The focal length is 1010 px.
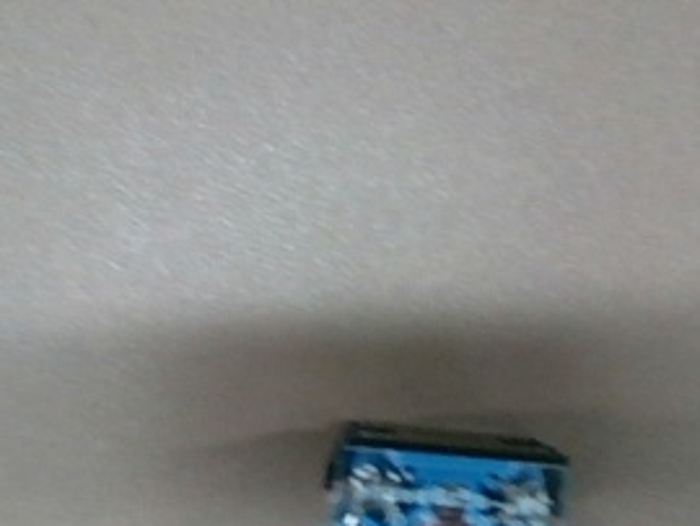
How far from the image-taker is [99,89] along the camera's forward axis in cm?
16.9

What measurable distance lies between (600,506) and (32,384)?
0.318ft

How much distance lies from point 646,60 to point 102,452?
0.370 ft

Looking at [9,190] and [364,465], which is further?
[9,190]

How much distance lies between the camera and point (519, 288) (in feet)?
0.55

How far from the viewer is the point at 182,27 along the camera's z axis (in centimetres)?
16.9

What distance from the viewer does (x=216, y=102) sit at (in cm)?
16.9

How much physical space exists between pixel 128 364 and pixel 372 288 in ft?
0.14

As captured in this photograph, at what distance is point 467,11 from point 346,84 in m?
0.02

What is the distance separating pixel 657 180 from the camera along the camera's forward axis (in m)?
0.17

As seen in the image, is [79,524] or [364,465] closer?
[364,465]

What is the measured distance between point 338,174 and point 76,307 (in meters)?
0.05

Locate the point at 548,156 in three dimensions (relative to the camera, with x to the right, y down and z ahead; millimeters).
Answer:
(33, -18, 169)

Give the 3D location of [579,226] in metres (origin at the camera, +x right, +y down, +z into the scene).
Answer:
(0.039, -0.006, 0.169)

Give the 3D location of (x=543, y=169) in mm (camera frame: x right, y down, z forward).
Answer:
(33, -16, 169)

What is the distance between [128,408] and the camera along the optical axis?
168 millimetres

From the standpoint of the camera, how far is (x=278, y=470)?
168mm

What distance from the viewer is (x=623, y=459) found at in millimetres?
168

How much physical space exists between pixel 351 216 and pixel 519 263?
0.03 meters

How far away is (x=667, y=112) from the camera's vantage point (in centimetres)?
16.9
